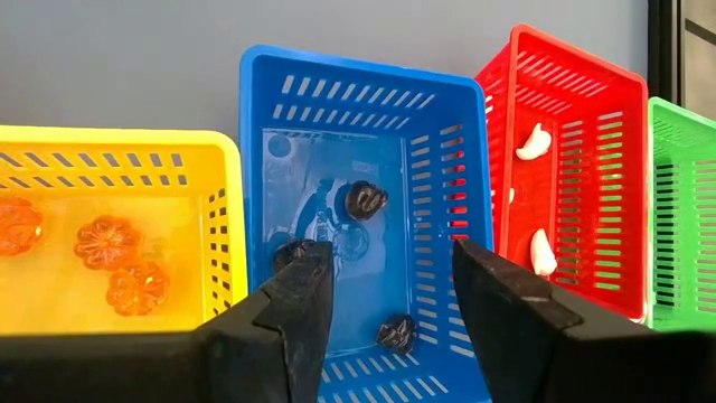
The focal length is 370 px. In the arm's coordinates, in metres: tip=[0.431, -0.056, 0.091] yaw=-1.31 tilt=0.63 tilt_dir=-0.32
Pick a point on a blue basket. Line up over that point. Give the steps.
Blue basket: pixel (369, 213)
Spot straight below the gripper: (312, 261)
Offset right in the image ≈ 0.030 m
Offset up in the image ≈ 0.026 m
Image right, in the arm's axes = (cos(yaw), sin(yaw)) = (cos(-1.31), sin(-1.31)) = (0.258, -0.966)
Image up, in the arm's axes = (-sin(yaw), cos(yaw)) = (0.966, 0.258)
Move = offset right × image right + offset up × image up = 0.030 × (0.258, -0.966) + 0.026 × (0.966, 0.258) = (0.033, -0.022) m
Goal = tip + move = (0.431, -0.056) + (0.033, -0.022) = (0.464, -0.078) m
Length of the move = √(0.033² + (-0.022)²) = 0.040 m
Already lined up (within 0.02 m)? 0.040 ≥ 0.02, so no
